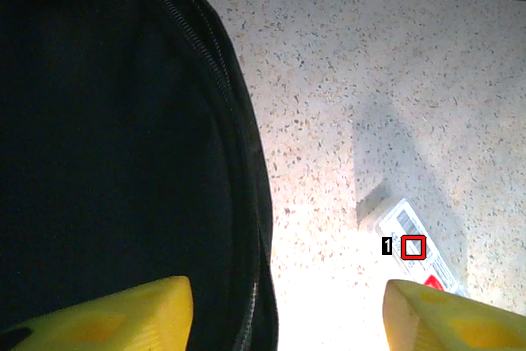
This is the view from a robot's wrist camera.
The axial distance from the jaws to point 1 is 12 centimeters.
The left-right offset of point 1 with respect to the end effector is 8 centimeters to the right.
